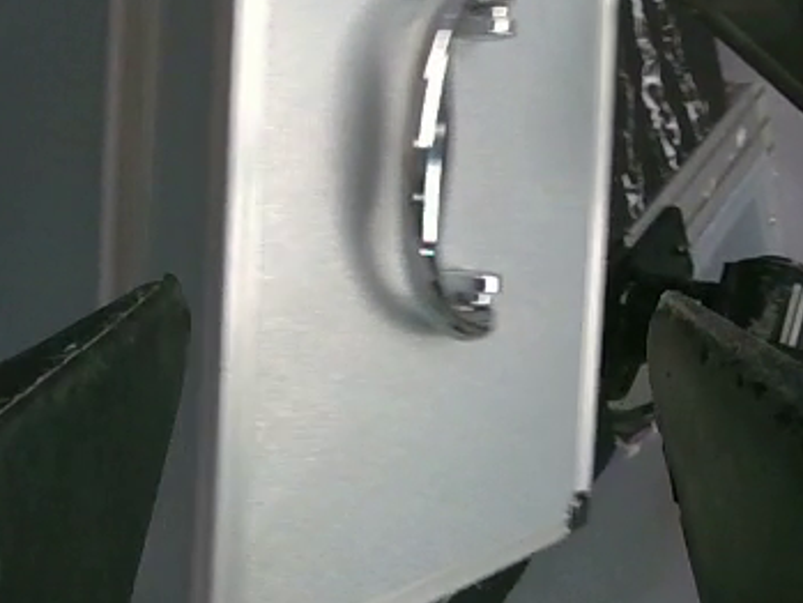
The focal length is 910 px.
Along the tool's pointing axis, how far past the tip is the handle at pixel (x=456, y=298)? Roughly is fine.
0.05 m.

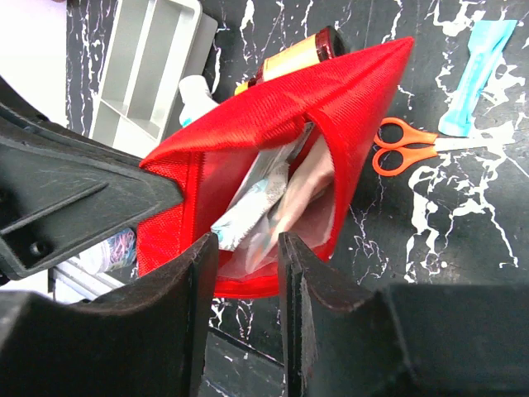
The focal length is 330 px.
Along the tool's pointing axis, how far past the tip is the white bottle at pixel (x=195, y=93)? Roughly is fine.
0.21 m.

